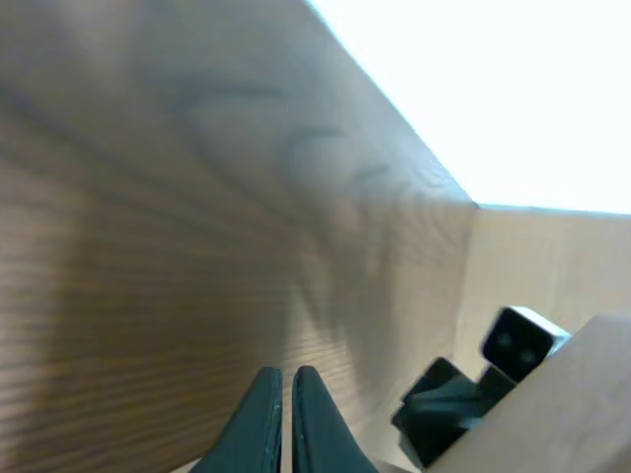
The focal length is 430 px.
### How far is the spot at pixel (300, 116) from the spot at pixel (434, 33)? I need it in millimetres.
137 mm or so.

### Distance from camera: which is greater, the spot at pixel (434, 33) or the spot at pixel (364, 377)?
the spot at pixel (364, 377)

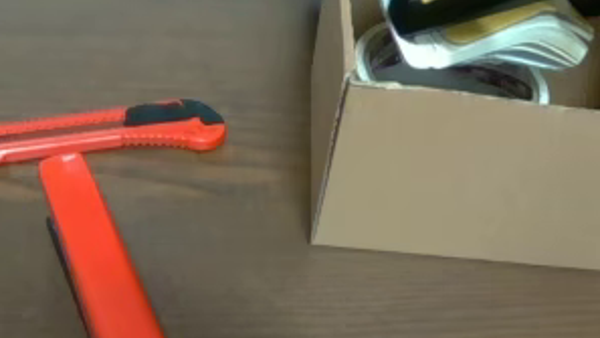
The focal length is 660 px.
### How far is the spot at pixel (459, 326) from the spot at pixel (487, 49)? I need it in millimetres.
121 mm or so.

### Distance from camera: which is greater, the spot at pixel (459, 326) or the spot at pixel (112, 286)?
the spot at pixel (459, 326)

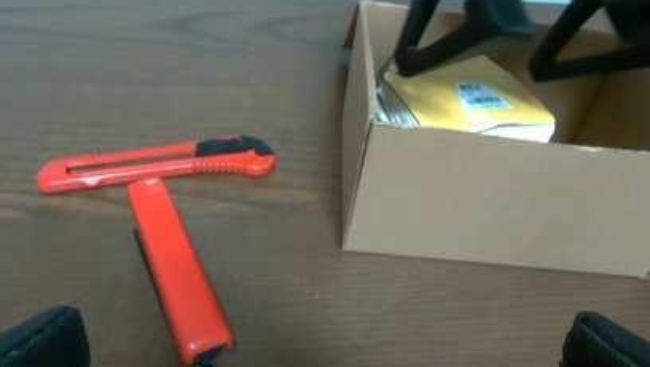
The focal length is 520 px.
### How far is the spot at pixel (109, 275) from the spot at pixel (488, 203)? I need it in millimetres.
209 mm or so.

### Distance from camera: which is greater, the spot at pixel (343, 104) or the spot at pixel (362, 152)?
the spot at pixel (343, 104)

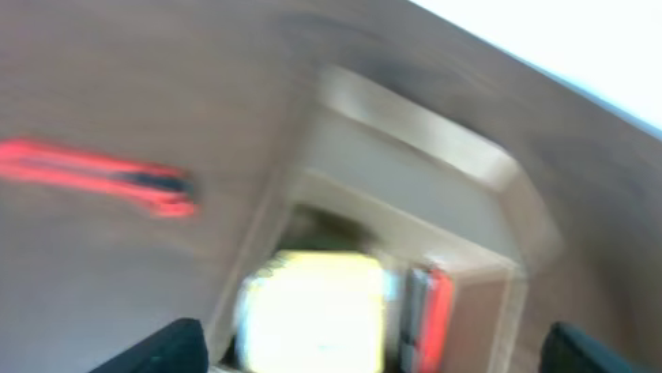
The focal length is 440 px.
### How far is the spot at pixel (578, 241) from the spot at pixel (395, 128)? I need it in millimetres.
237 mm or so.

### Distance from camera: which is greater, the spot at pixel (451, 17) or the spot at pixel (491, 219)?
the spot at pixel (451, 17)

